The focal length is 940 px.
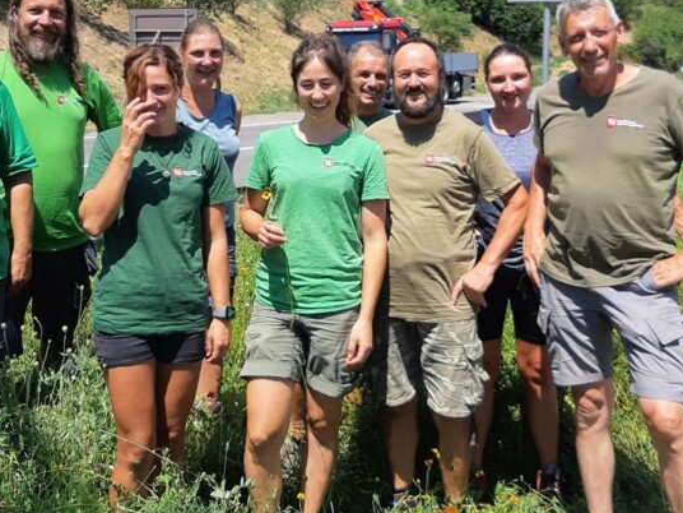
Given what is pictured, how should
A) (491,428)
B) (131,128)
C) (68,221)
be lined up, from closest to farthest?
(131,128) < (68,221) < (491,428)

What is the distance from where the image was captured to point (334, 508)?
407 centimetres

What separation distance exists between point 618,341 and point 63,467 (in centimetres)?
330

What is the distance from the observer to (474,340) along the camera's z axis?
11.9ft

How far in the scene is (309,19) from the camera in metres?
40.1

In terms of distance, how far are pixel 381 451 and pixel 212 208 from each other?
1.64 meters

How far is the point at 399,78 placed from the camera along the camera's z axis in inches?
141

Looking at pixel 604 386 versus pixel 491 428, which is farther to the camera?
pixel 491 428

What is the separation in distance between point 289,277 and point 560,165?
3.46ft

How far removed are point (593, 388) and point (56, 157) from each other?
7.41 ft

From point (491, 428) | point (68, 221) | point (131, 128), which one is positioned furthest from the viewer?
point (491, 428)

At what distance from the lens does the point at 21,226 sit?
11.5 feet

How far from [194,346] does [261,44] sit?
31.9 meters

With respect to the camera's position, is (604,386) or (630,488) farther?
(630,488)

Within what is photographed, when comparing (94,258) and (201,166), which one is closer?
(201,166)

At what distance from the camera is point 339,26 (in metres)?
25.0

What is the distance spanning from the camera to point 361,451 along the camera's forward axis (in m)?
4.51

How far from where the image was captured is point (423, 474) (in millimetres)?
4269

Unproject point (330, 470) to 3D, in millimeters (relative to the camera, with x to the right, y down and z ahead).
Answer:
(-39, 802, 3610)

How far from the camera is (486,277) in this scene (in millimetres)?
3508

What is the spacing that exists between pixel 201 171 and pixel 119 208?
34cm

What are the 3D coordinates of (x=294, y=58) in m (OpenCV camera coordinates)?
(-0.17, -0.74, 3.47)

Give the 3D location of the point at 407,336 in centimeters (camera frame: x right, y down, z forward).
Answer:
(26, 31, 368)
